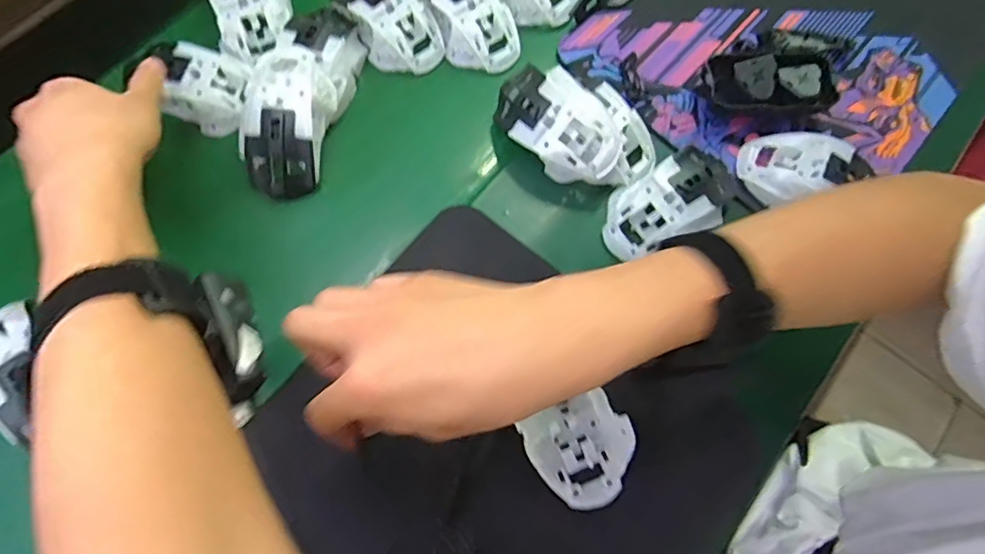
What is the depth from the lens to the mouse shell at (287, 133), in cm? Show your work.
Edges: (304, 49), (267, 196)
True size across the line of sight ~ 12.1 cm
Apparent size = sqrt((304 - 267)**2 + (196 - 49)**2) = 152 px
Focal length ~ 560 px
Distance from the camera = focal length * true size / apparent size = 560 * 12.1 / 152 = 44.6 cm
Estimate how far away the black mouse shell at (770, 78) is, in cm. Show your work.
Edges: (704, 82), (834, 82)
True size across the line of sight ~ 11.2 cm
Apparent size = 834 - 704 = 130 px
Distance from the camera = focal length * true size / apparent size = 560 * 11.2 / 130 = 48.2 cm
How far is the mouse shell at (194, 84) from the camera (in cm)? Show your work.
Edges: (138, 59), (244, 95)
True size across the line of sight ~ 9.2 cm
Apparent size = sqrt((244 - 138)**2 + (95 - 59)**2) = 112 px
Distance from the camera = focal length * true size / apparent size = 560 * 9.2 / 112 = 46.0 cm
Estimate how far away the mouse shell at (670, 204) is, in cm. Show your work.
Edges: (603, 241), (733, 176)
True size across the line of sight ~ 11.4 cm
Apparent size = sqrt((733 - 603)**2 + (241 - 176)**2) = 145 px
Distance from the camera = focal length * true size / apparent size = 560 * 11.4 / 145 = 44.0 cm
